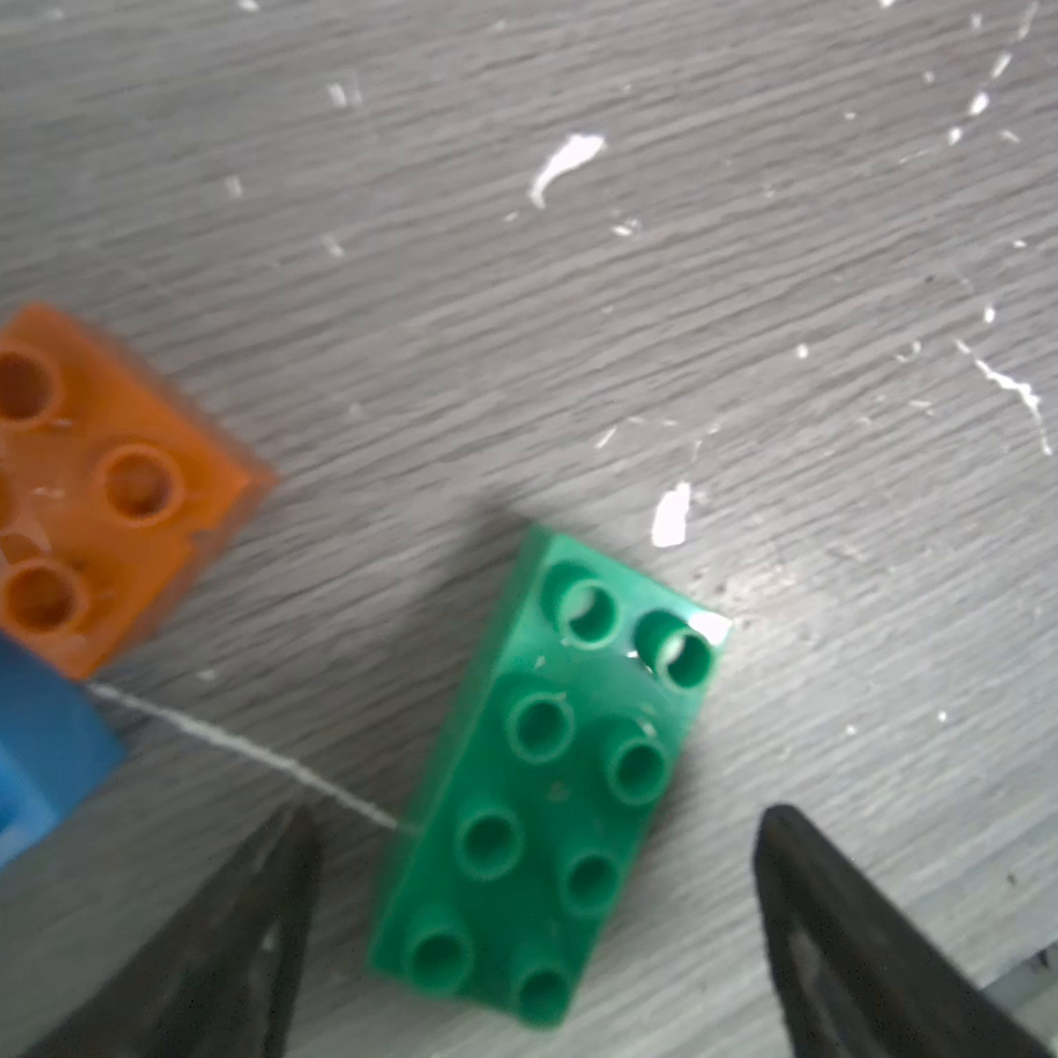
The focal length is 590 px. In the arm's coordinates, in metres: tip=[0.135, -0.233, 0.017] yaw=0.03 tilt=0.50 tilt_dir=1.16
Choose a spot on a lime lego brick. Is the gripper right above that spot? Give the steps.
Lime lego brick: pixel (565, 729)
Spot straight below the gripper: (524, 843)
Gap right in the image ≈ 0.002 m
Gap up in the image ≈ 0.023 m
Image right, in the arm's axes = (cos(yaw), sin(yaw)) = (cos(0.03), sin(0.03)) = (1.000, 0.030)
Image up, in the arm's axes = (-sin(yaw), cos(yaw)) = (-0.030, 1.000)
Move = gap right · image right + gap up · image up = 0.002 · (1.000, 0.030) + 0.023 · (-0.030, 1.000) = (0.001, 0.023) m
New position = tip + move = (0.135, -0.233) + (0.001, 0.023) = (0.136, -0.210) m
Distance to move = √(0.001² + 0.023²) = 0.023 m
Lined up (within 0.02 m)? 0.023 ≥ 0.02, so no
